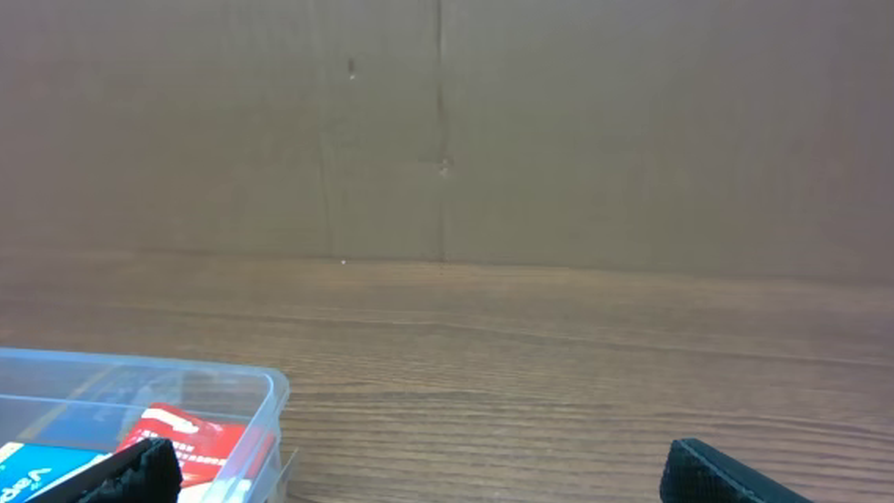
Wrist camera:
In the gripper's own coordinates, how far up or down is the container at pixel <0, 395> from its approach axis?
Move 5.0 inches down.
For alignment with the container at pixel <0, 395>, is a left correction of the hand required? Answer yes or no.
Yes
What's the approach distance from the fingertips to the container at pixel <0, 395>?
The container at pixel <0, 395>: 7.3 inches.
